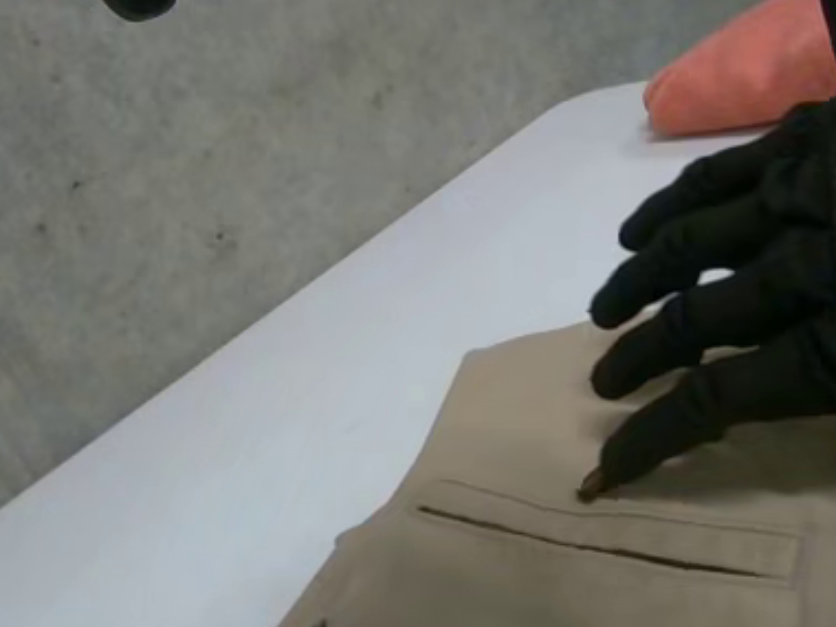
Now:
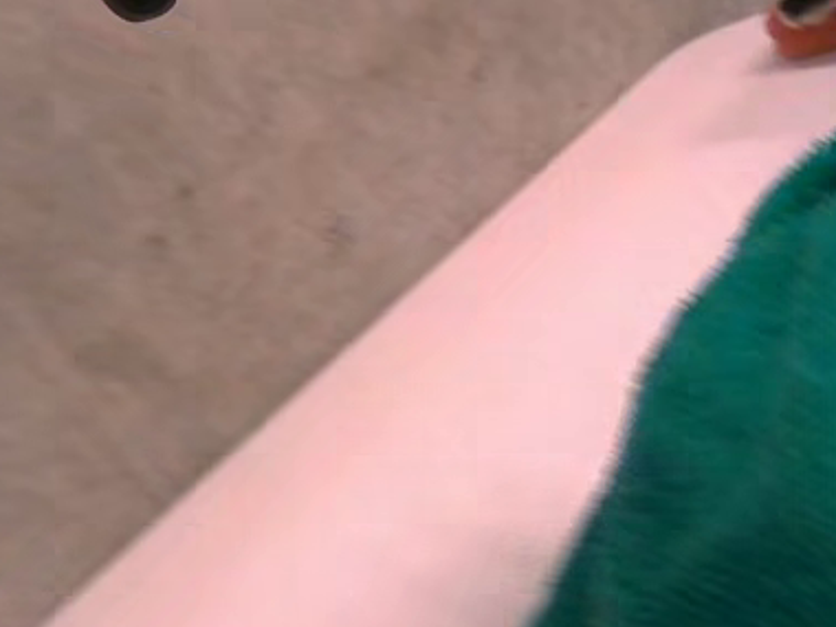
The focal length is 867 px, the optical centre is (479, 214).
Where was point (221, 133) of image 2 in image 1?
[120, 131]
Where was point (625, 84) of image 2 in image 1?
[515, 126]
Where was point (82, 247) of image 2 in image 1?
out of view
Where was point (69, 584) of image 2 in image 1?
out of view
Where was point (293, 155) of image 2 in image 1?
[189, 160]
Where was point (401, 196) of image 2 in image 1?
[289, 210]
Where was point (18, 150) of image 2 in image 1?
out of view
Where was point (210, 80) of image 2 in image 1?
[115, 78]
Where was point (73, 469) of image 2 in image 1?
out of view
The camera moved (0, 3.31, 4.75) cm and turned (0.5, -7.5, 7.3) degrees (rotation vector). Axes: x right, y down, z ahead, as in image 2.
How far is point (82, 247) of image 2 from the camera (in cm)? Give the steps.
Same point in image 1: out of view, so can't triangulate
Depth by eye: about 57.8 cm
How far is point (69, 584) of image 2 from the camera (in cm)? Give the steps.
Same point in image 1: out of view, so can't triangulate
Depth by eye: about 55.0 cm
